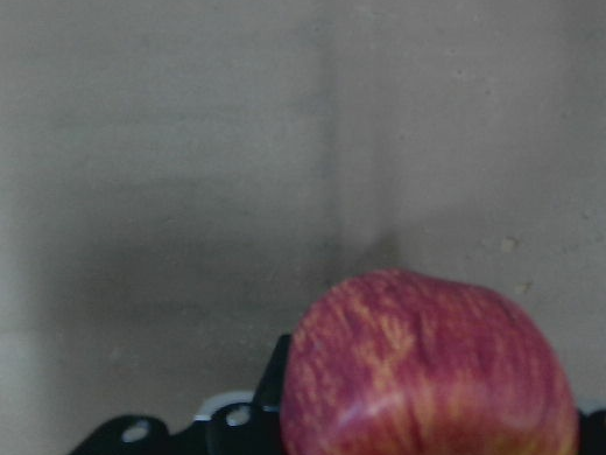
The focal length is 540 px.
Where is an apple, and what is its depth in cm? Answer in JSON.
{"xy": [417, 370], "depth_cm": 9.6}
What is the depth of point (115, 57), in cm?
14.7
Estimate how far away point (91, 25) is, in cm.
14.6
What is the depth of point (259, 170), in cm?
15.0
